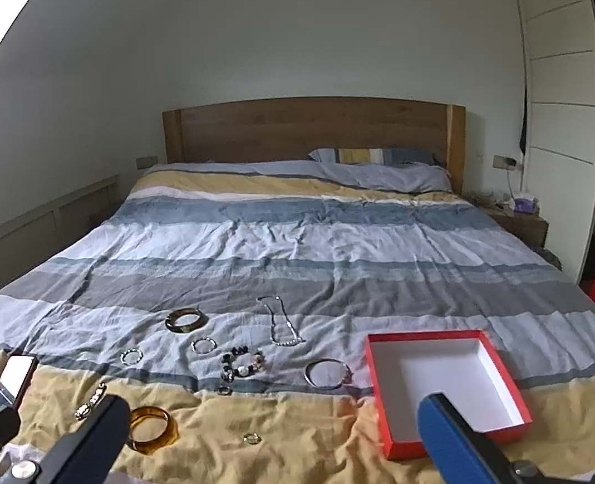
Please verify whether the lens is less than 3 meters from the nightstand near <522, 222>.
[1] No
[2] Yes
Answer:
[2] Yes
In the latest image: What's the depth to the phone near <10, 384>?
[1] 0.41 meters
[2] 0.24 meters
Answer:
[1] 0.41 meters
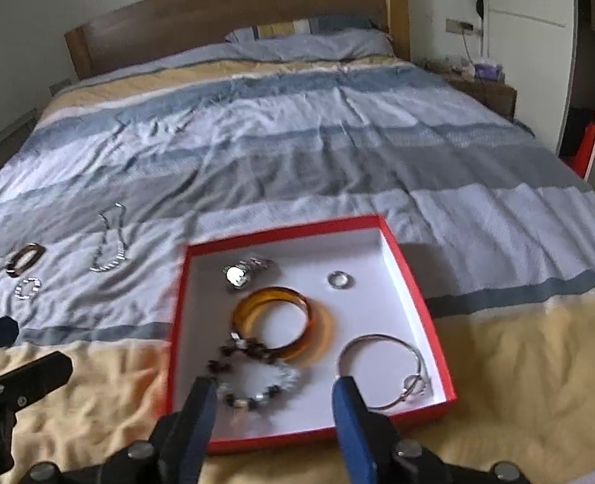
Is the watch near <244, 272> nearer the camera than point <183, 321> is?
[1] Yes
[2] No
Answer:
[2] No
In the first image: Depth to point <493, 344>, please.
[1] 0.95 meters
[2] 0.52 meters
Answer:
[2] 0.52 meters
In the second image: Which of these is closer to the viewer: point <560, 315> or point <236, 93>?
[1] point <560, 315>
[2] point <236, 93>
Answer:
[1] point <560, 315>
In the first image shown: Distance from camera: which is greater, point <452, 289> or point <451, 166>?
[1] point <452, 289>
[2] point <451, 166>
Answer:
[2] point <451, 166>
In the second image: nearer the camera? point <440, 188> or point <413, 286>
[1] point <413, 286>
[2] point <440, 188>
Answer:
[1] point <413, 286>
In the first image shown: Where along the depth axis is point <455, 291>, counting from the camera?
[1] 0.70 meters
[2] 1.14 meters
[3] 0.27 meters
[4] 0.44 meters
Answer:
[1] 0.70 meters
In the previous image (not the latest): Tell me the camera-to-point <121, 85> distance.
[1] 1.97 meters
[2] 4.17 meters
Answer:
[1] 1.97 meters
